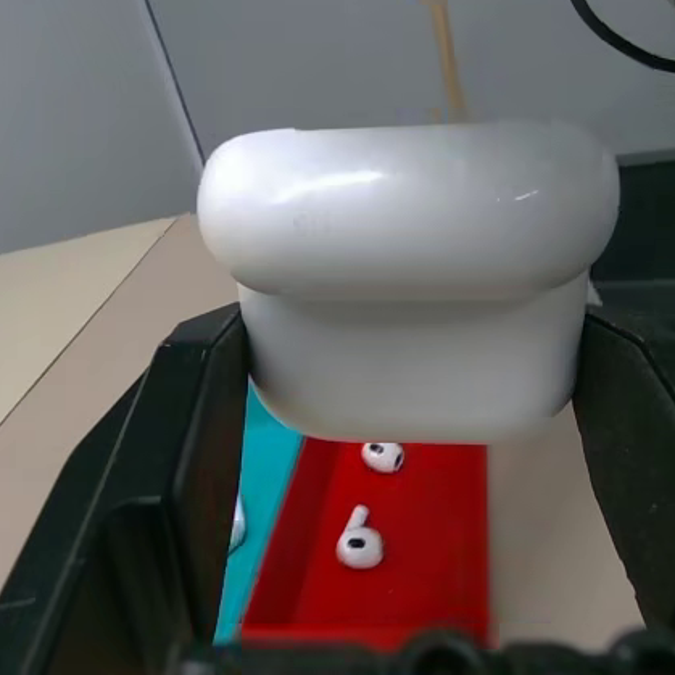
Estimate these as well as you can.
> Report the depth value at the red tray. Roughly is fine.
23 cm.
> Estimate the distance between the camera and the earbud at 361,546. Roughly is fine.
24 cm.
